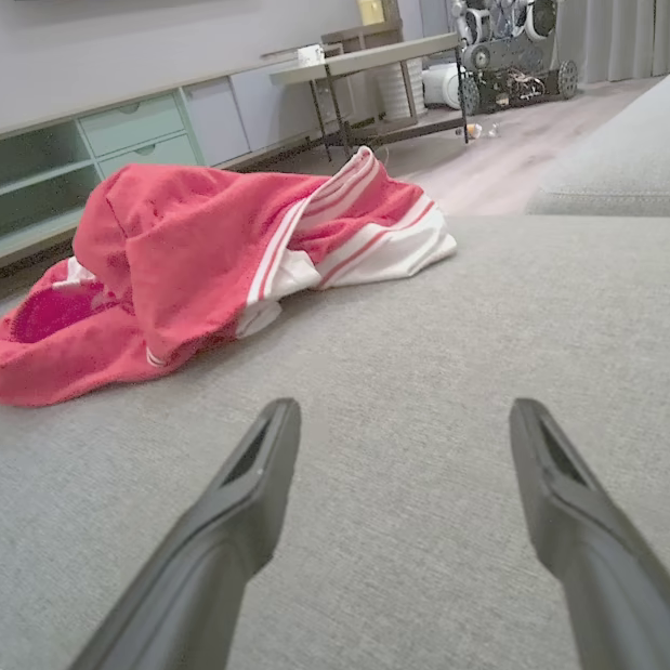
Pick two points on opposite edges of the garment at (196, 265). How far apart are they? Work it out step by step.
Real size ≈ 12.1 cm
Endpoints: (156, 166), (227, 341)
Apparent size = √((227 - 156)² + (341 - 166)²) = 189 px
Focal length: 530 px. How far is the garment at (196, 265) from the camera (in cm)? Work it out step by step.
Distance = focal length · real size / apparent size = 530 · 12.1 / 189 = 33.9 cm
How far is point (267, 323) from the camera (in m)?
0.35
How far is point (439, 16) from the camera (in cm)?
352.2
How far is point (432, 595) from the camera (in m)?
0.18
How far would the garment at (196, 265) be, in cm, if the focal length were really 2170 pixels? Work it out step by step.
Distance = focal length · real size / apparent size = 2170 · 12.1 / 189 = 138.9 cm
